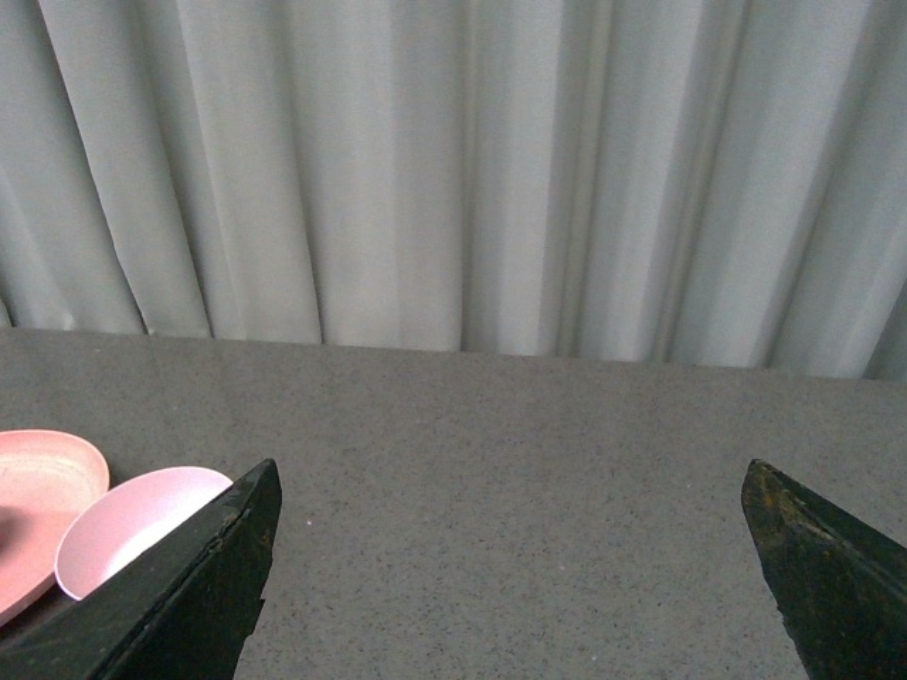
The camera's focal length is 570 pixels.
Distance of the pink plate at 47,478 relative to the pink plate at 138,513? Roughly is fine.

127 mm.

